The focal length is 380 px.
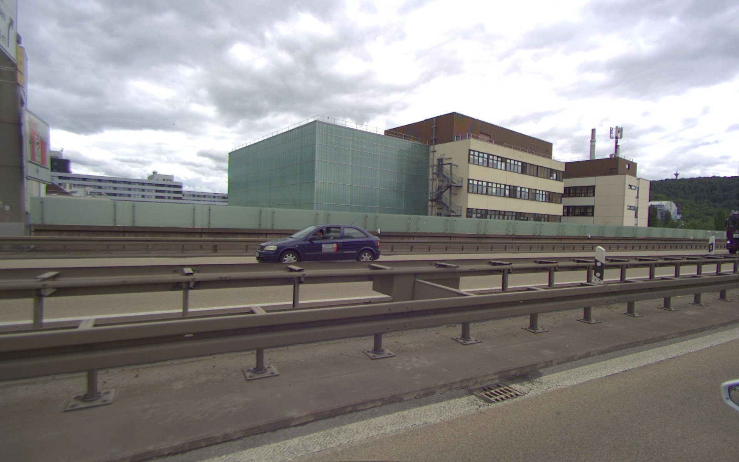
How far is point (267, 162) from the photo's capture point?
6088 cm

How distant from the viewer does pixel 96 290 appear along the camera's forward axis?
169 inches

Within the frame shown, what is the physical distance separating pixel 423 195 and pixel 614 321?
57.5m

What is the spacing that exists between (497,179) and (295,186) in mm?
32434

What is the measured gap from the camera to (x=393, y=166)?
58.2 meters

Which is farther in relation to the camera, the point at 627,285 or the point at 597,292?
the point at 627,285

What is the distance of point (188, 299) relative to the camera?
623 cm

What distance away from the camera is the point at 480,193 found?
59.3 metres

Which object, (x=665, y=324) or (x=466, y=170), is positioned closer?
(x=665, y=324)

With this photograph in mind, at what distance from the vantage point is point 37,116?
50.8 feet

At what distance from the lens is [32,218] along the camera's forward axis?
1463 cm

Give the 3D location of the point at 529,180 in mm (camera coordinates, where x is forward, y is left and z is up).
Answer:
(68211, -28180, 9159)

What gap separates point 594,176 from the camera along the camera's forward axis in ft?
261

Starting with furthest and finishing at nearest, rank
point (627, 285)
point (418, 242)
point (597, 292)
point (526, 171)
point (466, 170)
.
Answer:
point (526, 171) → point (466, 170) → point (418, 242) → point (627, 285) → point (597, 292)

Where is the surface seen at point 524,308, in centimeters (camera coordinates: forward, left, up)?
(499, -200, -94)

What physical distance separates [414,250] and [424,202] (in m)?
42.6

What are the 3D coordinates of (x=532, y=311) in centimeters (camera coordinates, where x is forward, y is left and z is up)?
(555, -235, -110)

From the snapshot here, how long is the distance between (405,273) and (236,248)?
13.2 m

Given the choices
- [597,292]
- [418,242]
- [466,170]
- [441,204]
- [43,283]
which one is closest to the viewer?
[43,283]

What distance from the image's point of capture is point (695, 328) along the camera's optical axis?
613 centimetres

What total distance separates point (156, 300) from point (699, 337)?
8364 millimetres

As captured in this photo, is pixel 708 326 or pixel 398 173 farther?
pixel 398 173

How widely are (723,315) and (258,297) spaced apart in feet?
27.6
